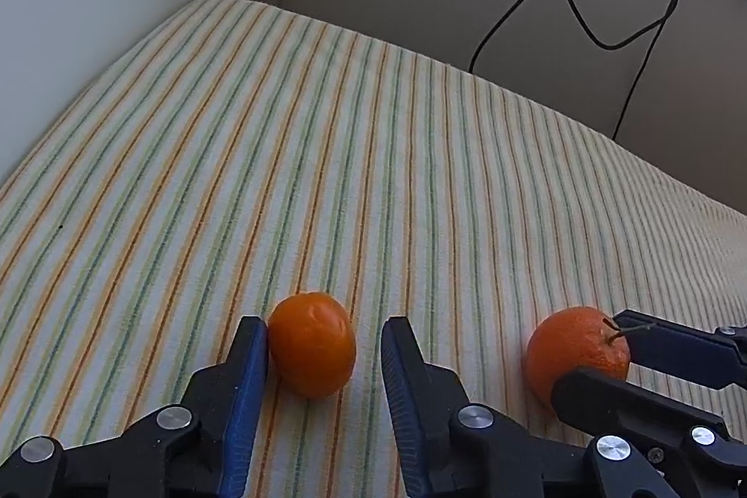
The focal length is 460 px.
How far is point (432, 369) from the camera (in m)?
0.093
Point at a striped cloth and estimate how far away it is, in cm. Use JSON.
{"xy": [260, 162], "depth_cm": 16.9}
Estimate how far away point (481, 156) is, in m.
0.206
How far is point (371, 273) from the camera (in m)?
0.150
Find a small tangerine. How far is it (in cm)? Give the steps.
Position in the image: (312, 344)
Endpoints: (307, 291), (318, 400)
Size in the image = sqrt((318 - 307)**2 + (400 - 291)**2) = 110 px
Real size ~ 2.9 cm
Depth = focal length * real size / size in the image = 460 * 2.9 / 110 = 12.1 cm
